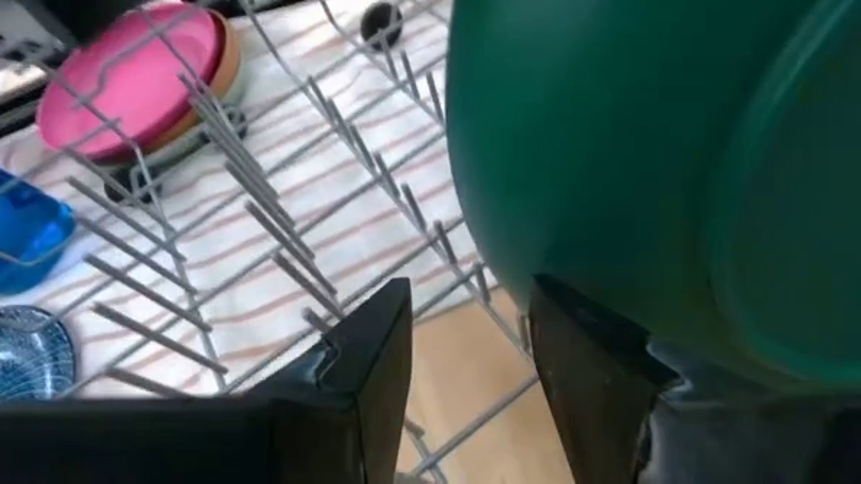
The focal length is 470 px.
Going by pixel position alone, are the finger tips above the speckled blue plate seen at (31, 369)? Yes.
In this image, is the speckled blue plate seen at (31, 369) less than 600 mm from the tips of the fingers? Yes.
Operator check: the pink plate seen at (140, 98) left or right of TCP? The pink plate seen at (140, 98)? left.
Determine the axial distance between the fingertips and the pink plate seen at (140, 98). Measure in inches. I'd say 13.3 in.
